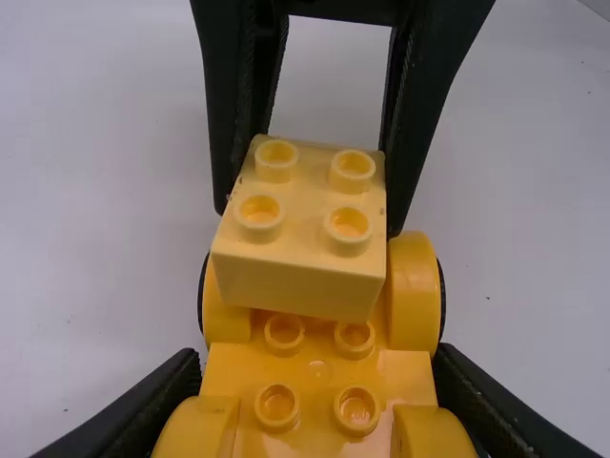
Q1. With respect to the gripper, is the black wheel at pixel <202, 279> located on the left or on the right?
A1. left

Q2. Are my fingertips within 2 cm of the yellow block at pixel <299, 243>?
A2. no

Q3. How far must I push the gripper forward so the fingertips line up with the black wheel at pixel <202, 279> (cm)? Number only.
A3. 1.0

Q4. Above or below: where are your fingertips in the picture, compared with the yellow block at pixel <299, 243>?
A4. below

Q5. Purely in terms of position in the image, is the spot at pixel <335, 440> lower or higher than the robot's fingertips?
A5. lower

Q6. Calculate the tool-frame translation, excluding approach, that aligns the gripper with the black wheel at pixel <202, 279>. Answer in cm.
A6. left 2.9, then up 2.0

